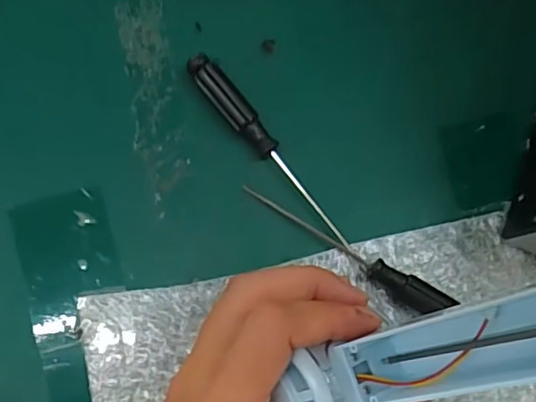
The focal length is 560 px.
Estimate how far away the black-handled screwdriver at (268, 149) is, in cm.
27.3
